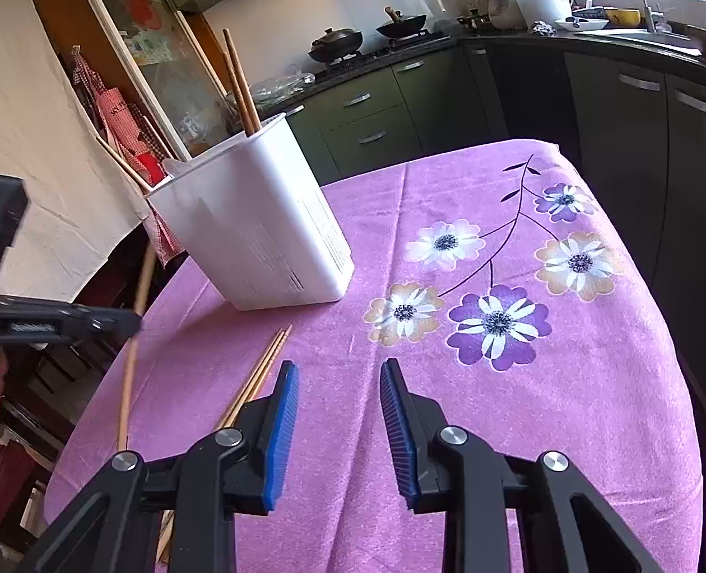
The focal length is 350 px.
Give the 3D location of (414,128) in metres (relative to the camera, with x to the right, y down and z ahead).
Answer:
(0.329, -0.829, 1.662)

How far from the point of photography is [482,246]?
0.919 feet

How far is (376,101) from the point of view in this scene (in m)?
1.568

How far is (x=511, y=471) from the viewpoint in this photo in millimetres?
72

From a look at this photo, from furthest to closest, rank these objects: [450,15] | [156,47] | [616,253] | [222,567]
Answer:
[450,15] → [156,47] → [616,253] → [222,567]

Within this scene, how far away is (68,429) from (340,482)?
162.7cm

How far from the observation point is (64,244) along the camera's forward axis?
2.701ft

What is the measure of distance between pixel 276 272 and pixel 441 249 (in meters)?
0.145

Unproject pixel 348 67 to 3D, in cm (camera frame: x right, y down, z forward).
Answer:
(-0.8, -116.0, 156.4)

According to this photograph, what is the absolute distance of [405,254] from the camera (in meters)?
0.314

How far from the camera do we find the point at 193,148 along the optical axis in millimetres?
1261

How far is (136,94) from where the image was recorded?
3.198ft

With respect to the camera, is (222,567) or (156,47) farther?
(156,47)

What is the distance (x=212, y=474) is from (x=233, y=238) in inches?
9.23

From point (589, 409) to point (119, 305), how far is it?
6.667ft

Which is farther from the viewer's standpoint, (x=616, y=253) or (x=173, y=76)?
(x=173, y=76)

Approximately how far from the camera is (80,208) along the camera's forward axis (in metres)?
0.926

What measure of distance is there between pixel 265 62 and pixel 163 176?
120.5 centimetres

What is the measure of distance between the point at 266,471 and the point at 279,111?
1827 millimetres

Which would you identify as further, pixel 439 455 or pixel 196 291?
pixel 196 291

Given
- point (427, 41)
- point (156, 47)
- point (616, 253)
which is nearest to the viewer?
point (616, 253)

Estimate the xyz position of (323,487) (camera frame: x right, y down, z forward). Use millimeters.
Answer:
(-16, 118, 178)

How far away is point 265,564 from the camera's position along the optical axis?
146mm
